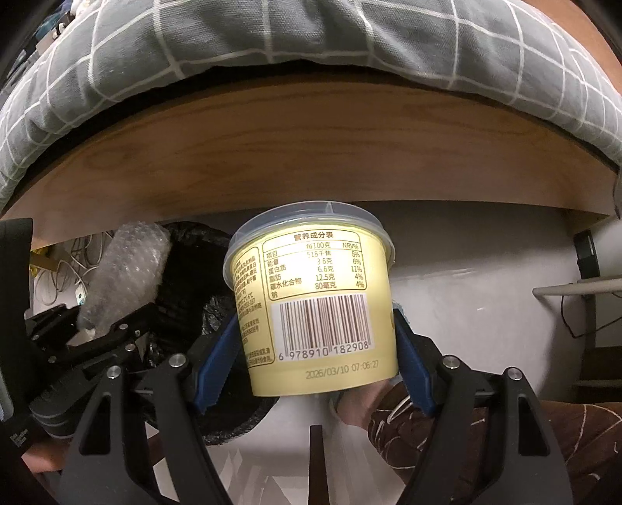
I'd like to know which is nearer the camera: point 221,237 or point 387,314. point 387,314
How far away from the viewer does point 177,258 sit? 305 mm
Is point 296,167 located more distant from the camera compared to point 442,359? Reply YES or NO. YES
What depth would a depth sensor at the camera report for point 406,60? 78 mm
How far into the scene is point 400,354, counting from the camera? 87 mm
